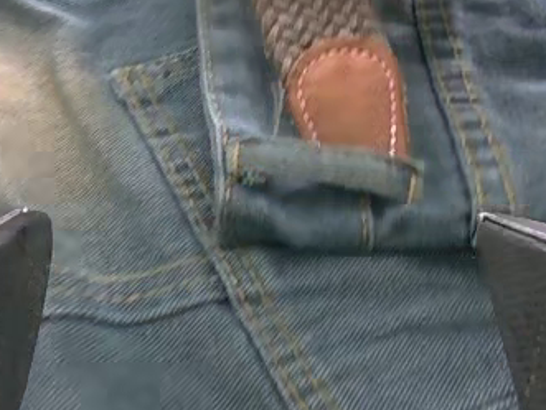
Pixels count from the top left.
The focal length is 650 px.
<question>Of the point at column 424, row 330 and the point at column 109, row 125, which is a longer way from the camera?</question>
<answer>point at column 109, row 125</answer>
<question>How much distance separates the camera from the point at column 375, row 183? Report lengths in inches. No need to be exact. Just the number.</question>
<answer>7</answer>
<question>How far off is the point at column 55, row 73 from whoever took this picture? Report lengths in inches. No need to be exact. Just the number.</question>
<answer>9</answer>
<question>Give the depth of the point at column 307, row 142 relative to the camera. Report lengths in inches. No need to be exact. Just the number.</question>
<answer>7</answer>
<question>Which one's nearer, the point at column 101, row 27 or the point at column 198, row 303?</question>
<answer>point at column 198, row 303</answer>
